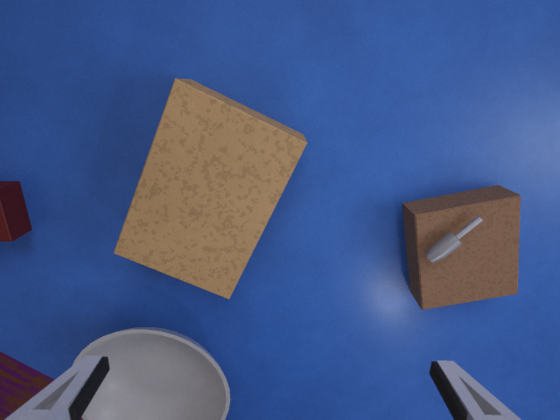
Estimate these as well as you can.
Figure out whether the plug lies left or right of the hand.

Right

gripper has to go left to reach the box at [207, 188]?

Yes

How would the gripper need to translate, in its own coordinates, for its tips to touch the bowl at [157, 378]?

Left: 0.094 metres / down: 0.148 metres / forward: 0.147 metres

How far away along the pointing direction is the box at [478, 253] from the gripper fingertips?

0.123 metres

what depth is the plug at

0.207 metres

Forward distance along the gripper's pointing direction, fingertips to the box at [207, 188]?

0.112 metres

